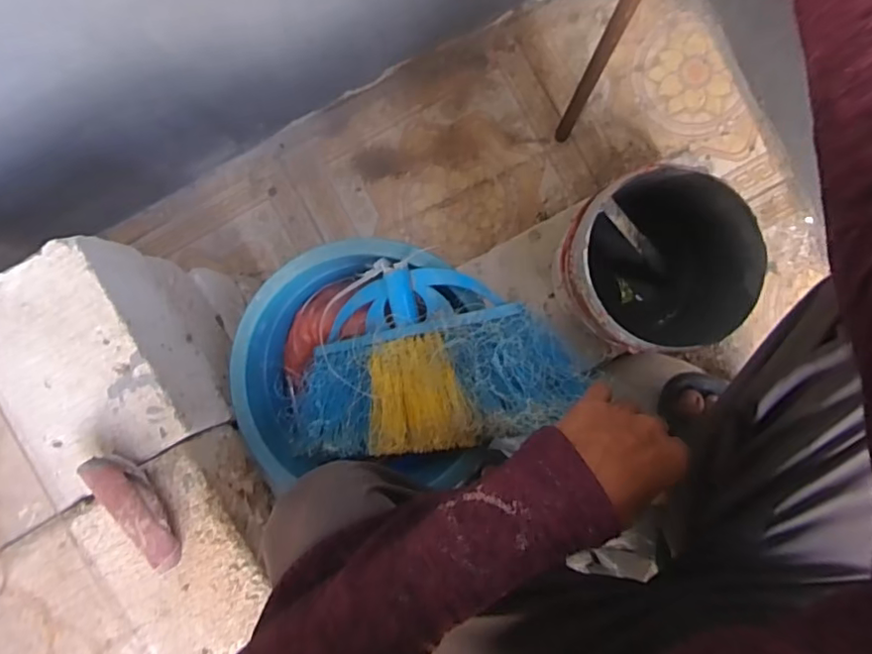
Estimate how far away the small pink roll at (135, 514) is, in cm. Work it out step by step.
Endpoints: (93, 457), (179, 561)
Physical span ≈ 10.8 cm
Span in pixels = √((179 - 93)² + (561 - 457)²) = 135 px
Focal length ≈ 560 px
Depth = focal length · physical span / span in pixels = 560 · 10.8 / 135 = 44.8 cm
